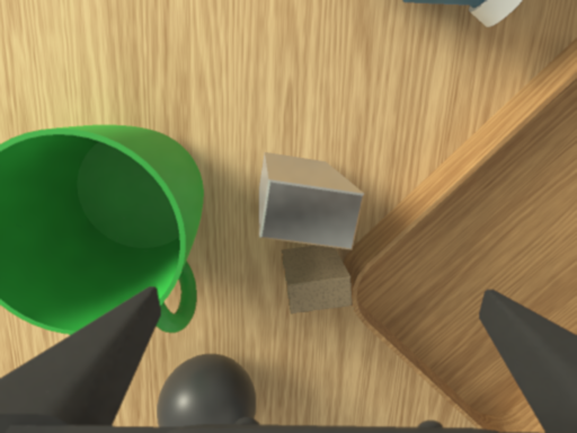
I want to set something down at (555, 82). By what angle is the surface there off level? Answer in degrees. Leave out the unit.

89

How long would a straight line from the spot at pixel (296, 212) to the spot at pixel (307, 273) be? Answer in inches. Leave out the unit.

3.1

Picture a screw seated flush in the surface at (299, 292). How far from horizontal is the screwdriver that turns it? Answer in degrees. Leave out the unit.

90

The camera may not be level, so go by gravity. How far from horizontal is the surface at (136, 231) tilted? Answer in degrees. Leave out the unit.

0

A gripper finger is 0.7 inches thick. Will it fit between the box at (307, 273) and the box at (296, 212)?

yep

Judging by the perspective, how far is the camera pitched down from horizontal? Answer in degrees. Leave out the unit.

74

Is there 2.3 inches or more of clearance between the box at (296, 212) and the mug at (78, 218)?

nope

